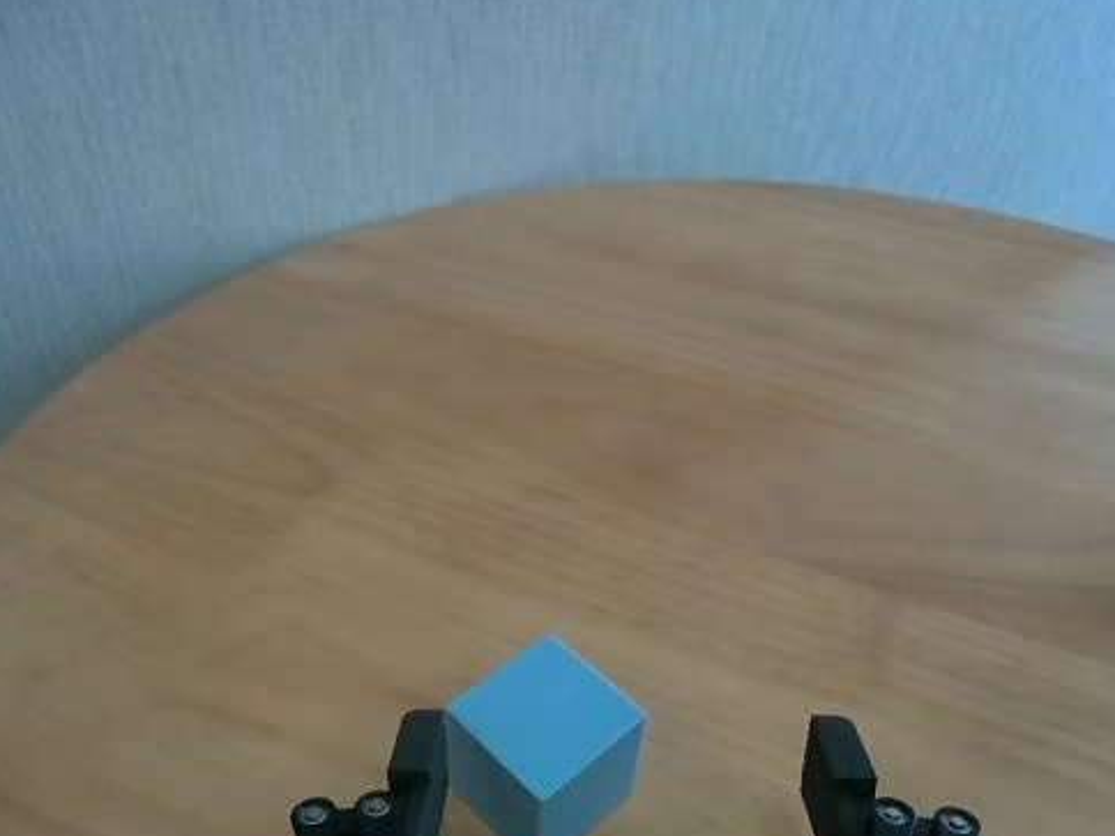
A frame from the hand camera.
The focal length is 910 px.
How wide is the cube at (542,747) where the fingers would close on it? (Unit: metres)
Around 0.042 metres across.
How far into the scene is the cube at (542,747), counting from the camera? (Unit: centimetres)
Depth: 17.9 centimetres.
